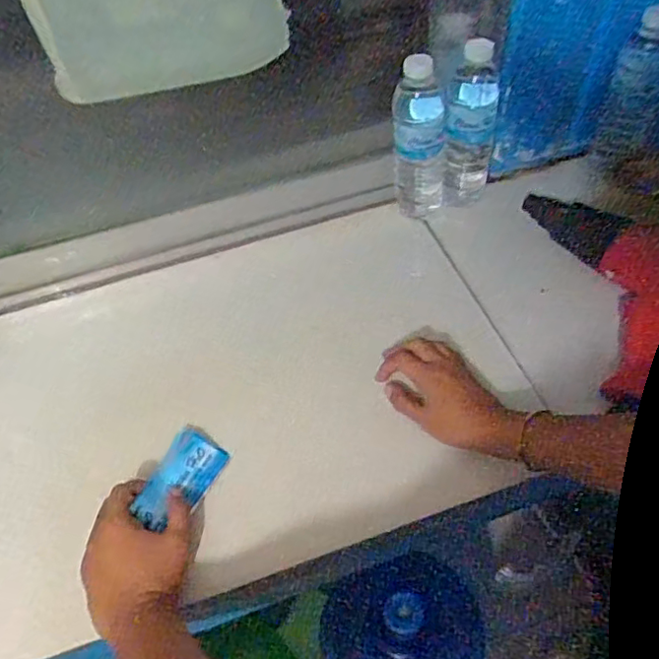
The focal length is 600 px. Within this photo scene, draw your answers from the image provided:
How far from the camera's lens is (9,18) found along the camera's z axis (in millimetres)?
533

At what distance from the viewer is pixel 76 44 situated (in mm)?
564

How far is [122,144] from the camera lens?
664mm

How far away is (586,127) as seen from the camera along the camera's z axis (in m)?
0.769

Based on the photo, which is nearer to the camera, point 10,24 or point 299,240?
point 10,24

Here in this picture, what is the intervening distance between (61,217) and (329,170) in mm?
324

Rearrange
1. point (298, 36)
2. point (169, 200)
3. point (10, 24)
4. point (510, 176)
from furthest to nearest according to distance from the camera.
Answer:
point (510, 176) → point (169, 200) → point (298, 36) → point (10, 24)

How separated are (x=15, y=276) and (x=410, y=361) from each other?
0.485m

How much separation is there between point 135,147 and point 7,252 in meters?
0.200

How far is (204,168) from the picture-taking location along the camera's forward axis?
0.728m

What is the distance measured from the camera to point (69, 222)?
2.316ft

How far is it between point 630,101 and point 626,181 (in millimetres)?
107

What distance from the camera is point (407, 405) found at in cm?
59.7

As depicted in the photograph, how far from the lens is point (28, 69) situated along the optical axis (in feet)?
1.864

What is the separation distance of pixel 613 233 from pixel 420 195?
9.42 inches

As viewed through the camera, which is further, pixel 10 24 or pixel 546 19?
pixel 546 19

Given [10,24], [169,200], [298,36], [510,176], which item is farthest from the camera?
[510,176]

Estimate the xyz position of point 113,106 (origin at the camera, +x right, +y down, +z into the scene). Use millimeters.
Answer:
(-225, -233, 626)

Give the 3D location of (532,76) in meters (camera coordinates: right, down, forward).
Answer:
(0.243, -0.302, 0.711)

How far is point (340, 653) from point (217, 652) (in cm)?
11.9

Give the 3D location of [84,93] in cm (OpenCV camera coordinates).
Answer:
(-24.6, -23.8, 60.3)

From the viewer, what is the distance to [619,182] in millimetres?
721

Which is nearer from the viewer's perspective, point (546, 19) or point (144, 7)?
point (144, 7)
